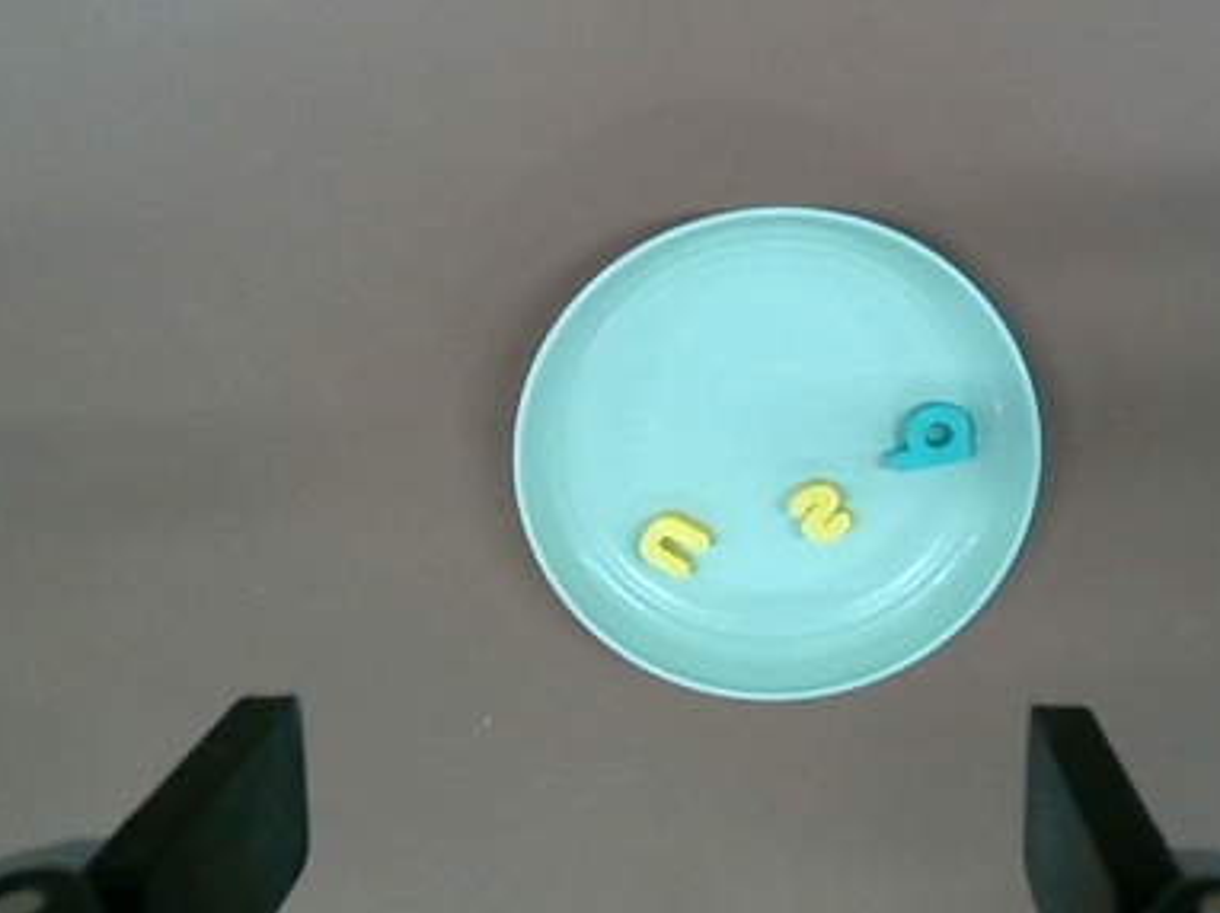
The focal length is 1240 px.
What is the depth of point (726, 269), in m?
0.47
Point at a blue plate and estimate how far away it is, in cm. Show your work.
Pixel: (745, 359)
Opposite edges: (515, 453), (1039, 453)
Apparent size = 1039 - 515 = 524 px
Real size ~ 19.7 cm
Depth = focal length * real size / apparent size = 1240 * 19.7 / 524 = 46.6 cm
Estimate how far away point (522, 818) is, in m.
0.53
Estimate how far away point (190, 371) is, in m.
0.48
